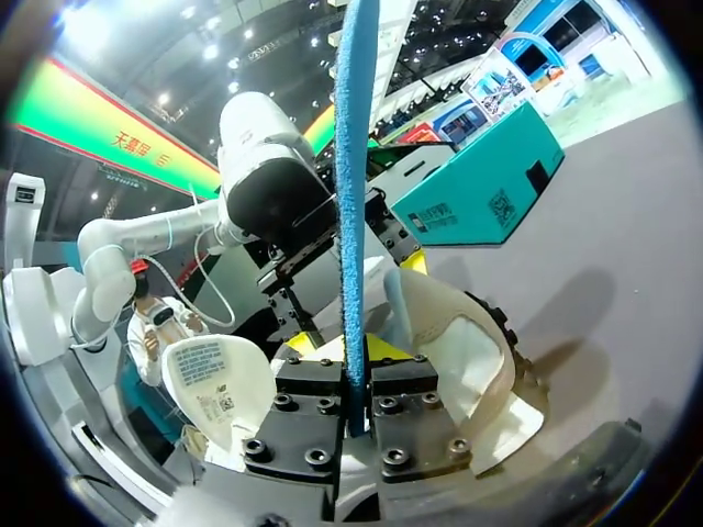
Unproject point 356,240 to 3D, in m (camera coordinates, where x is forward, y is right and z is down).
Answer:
(0.072, 0.000, -0.004)

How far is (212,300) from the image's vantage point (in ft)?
7.930

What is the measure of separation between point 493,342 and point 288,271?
0.531 feet

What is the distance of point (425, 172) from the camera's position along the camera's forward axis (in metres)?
2.639

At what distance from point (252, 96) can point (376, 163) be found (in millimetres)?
2536

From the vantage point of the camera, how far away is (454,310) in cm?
10.3

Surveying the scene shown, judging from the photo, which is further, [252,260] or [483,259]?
[252,260]

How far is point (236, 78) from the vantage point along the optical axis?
153.42 inches

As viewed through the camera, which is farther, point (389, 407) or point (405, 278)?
point (405, 278)

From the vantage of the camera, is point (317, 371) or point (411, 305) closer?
point (317, 371)

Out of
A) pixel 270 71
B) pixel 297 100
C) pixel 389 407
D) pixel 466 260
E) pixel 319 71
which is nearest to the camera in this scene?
pixel 389 407

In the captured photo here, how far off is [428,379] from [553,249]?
0.725 ft

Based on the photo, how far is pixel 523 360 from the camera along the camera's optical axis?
12.1 centimetres

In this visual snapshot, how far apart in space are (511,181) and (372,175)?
2.451m

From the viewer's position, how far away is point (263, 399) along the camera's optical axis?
0.121 meters

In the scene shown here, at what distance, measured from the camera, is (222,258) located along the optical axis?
2.496 meters

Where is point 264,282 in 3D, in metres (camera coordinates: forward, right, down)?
(0.193, -0.081, 0.026)

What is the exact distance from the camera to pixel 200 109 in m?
3.911

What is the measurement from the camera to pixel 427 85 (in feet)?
20.973

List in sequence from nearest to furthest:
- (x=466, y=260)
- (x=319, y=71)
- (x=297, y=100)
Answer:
(x=466, y=260) → (x=319, y=71) → (x=297, y=100)

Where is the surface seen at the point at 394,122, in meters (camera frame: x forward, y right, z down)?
(6.958, 1.295, -4.433)

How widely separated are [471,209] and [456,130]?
25.108ft

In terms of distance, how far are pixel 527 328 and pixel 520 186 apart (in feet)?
0.832
